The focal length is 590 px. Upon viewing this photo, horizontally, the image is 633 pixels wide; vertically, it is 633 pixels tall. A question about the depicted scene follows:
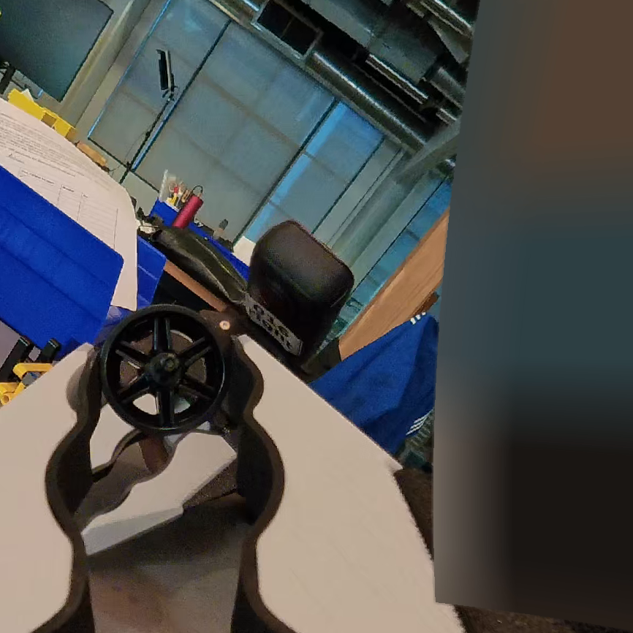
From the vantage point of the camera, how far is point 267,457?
0.319 ft

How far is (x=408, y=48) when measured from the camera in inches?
201.13

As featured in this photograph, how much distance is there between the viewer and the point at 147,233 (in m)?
1.710

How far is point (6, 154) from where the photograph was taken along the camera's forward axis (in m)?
0.588

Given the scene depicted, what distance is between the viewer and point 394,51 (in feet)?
16.858

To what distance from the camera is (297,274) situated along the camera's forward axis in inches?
10.25
